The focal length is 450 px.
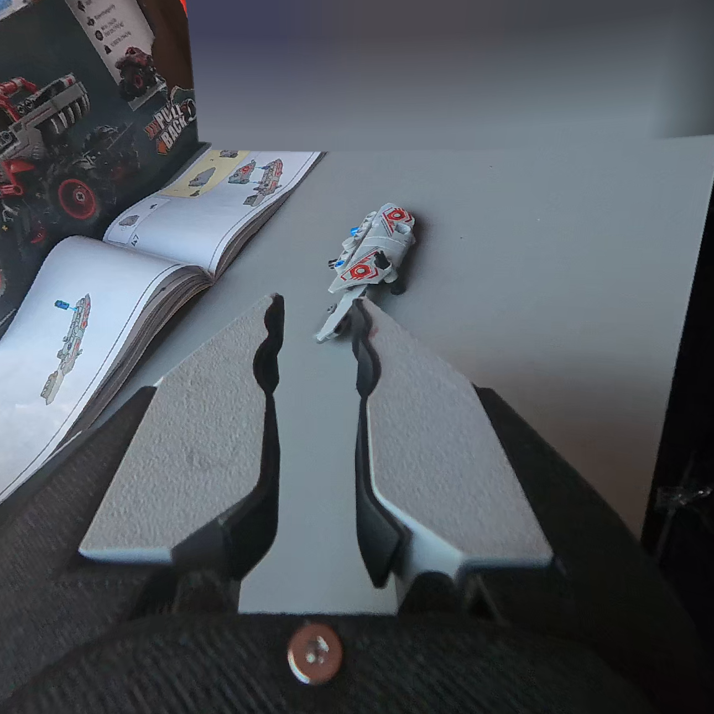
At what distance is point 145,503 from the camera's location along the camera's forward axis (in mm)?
68

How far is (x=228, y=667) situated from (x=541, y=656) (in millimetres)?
35

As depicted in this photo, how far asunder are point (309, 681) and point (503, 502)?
39 mm

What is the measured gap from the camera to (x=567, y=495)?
0.250ft

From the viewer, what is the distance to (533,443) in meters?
0.085

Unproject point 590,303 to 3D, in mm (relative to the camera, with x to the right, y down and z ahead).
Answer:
(101, -24, 206)

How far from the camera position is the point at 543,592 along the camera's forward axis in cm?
6.3

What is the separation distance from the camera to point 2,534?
6.2 centimetres

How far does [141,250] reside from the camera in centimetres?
30.6

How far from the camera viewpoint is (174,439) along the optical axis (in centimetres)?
8.0

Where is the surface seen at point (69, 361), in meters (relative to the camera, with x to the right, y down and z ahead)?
(-0.168, 0.003, 0.243)

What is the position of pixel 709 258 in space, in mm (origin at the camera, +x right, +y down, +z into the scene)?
(230, -66, 314)

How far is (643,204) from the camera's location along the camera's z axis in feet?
0.764

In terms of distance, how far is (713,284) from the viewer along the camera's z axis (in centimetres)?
29.6
